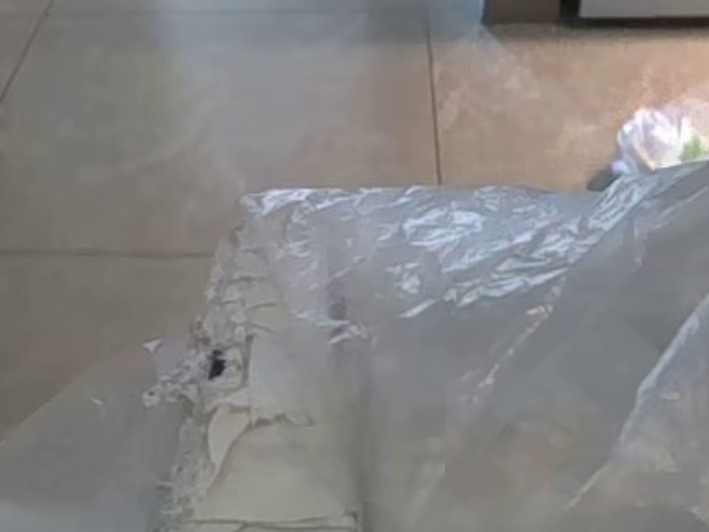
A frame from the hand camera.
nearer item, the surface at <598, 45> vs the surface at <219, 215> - the surface at <219, 215>
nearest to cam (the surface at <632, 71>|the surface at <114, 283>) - the surface at <114, 283>
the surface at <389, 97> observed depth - 1.47 metres
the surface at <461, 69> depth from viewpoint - 1.53 metres
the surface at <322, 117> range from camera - 1.43 metres
